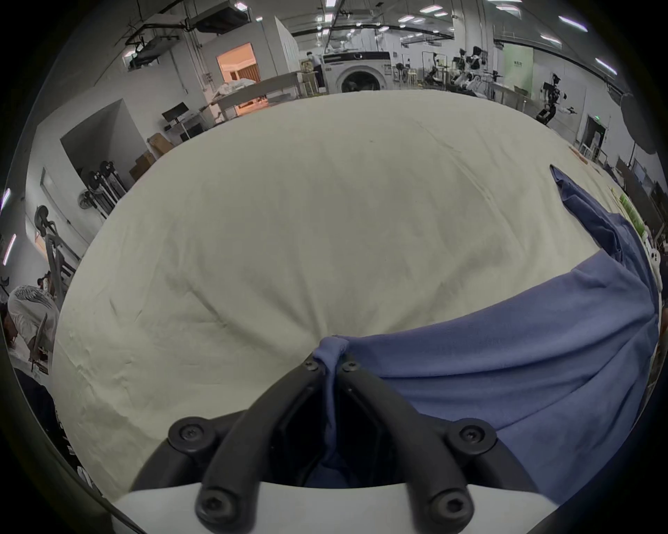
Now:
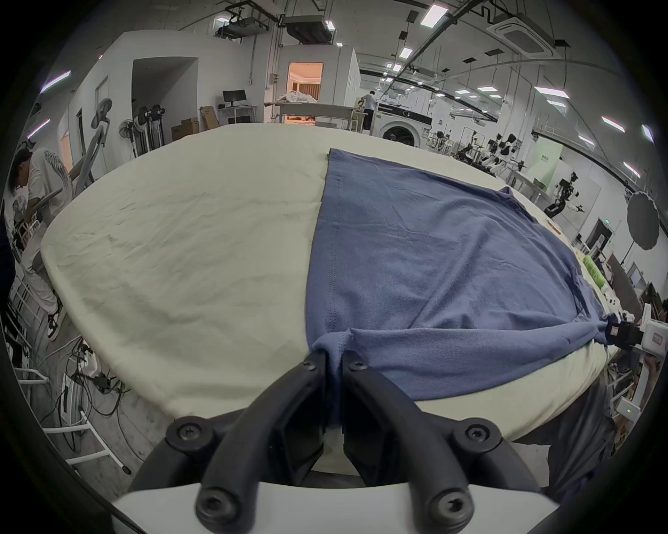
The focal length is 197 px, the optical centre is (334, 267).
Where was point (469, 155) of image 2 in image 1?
[437, 77]
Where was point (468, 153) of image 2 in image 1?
[435, 76]
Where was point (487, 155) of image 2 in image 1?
[456, 73]
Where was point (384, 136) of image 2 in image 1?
[343, 87]
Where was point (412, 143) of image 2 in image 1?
[377, 85]
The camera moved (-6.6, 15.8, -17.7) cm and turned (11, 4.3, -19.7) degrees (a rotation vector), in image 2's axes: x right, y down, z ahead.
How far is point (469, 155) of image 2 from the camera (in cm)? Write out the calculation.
Same point in image 1: (437, 77)
Lens distortion: too large to triangulate
Depth: about 602.6 cm
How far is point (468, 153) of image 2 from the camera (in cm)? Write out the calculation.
Same point in image 1: (435, 76)
Lens distortion: too large to triangulate
Depth: about 604.8 cm
